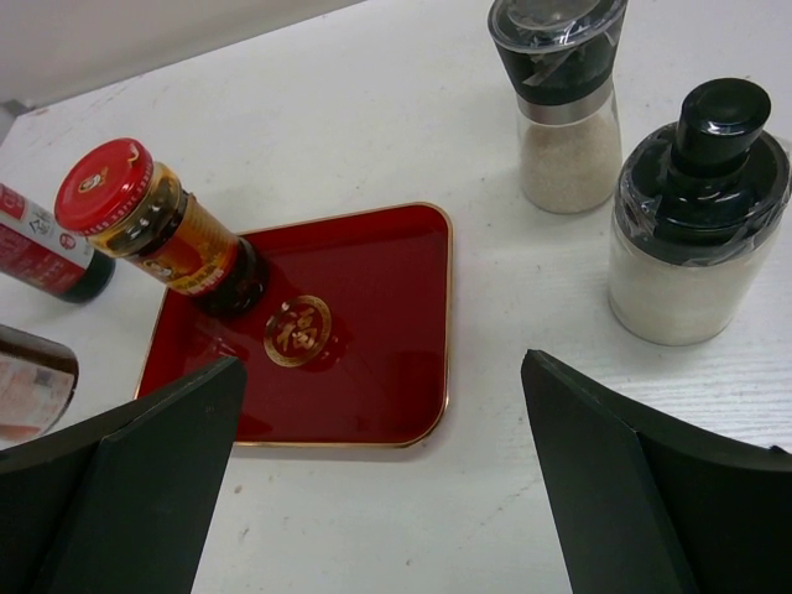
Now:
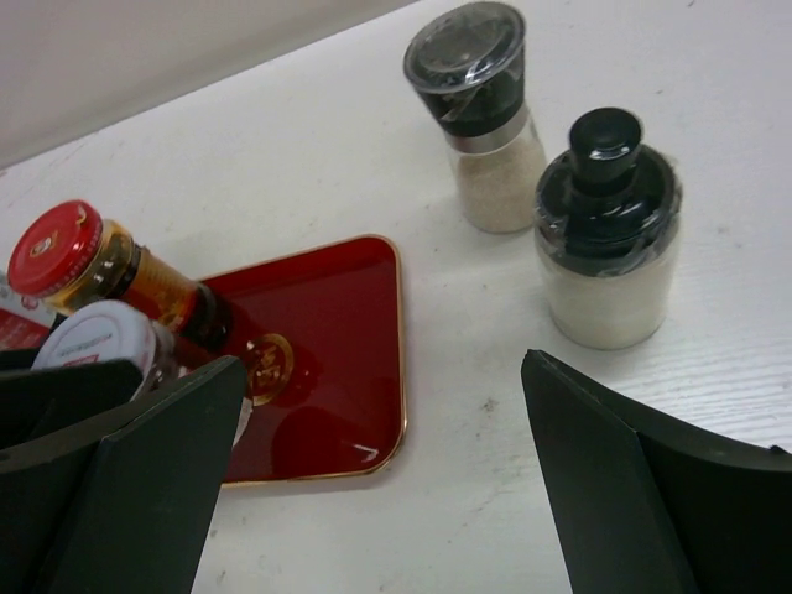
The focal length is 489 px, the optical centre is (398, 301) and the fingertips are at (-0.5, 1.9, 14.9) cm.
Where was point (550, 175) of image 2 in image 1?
[642, 151]
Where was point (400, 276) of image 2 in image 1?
[451, 248]
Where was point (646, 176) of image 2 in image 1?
[756, 162]
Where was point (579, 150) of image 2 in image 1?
[692, 123]
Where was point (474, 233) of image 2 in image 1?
[532, 210]
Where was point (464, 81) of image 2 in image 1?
[557, 42]
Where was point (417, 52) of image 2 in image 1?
[506, 7]
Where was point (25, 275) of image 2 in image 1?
[73, 211]
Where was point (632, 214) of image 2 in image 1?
[734, 202]
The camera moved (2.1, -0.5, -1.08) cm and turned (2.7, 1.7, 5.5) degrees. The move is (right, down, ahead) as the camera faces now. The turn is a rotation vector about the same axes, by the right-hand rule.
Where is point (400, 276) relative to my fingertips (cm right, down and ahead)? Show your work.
Same point in image 1: (451, 248)
Lens distortion: small
Corrected for the turn = (451, 248) rotated by (-2.7, -1.7, -5.5) degrees = (432, 267)
Parallax in x = 432 - 400 = 32 px
Pixels from centre = 432 - 398 = 34 px
Depth = (focal length × move right - pixels from centre × move ahead) / parallax = (489 × 2.1 - 34 × (-1.08)) / 32 = (1026.9 - (-36.72)) / 32 = 1063.62 / 32 = 33.2 cm
Right of the camera = (x - centre x) × depth / focal length = (400 - 398) × 33.2 / 489 = 0.1 cm
Down from the camera = (y - centre y) × depth / focal length = (276 - 301) × 33.2 / 489 = -1.7 cm
From the fingertips = (right, down, depth) - fingertips = (0.1, -1.7, 33.2) - (-0.5, 1.9, 14.9) = (0.6, -3.6, 18.3) cm
Between the fingers? no
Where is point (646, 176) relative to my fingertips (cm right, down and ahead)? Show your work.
Same point in image 1: (756, 162)
Lens distortion: small
Corrected for the turn = (756, 162) rotated by (-2.7, -1.7, -5.5) degrees = (716, 157)
Parallax in x = 716 - 646 = 70 px
Pixels from centre = 716 - 398 = 318 px
Depth = (focal length × move right - pixels from centre × move ahead) / parallax = (489 × 2.1 - 318 × (-1.08)) / 70 = (1026.9 - (-343.44)) / 70 = 1370.34 / 70 = 19.6 cm
Right of the camera ≈ 10.1 cm
Down from the camera ≈ -5.1 cm
From the fingertips = (right, down, depth) - fingertips = (10.1, -5.1, 19.6) - (-0.5, 1.9, 14.9) = (10.6, -7.0, 4.7) cm
Between the fingers? no
